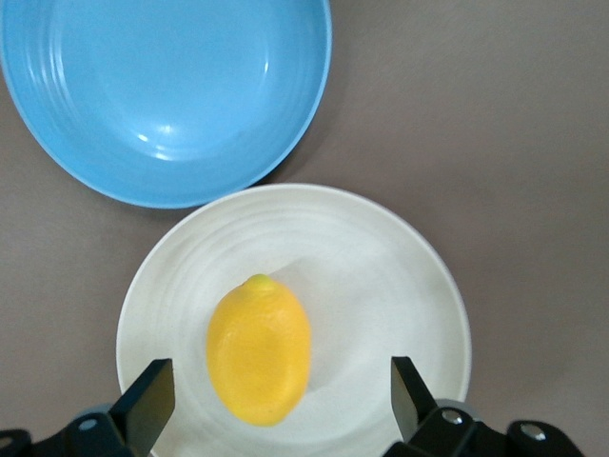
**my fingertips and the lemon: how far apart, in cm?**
4.0 cm

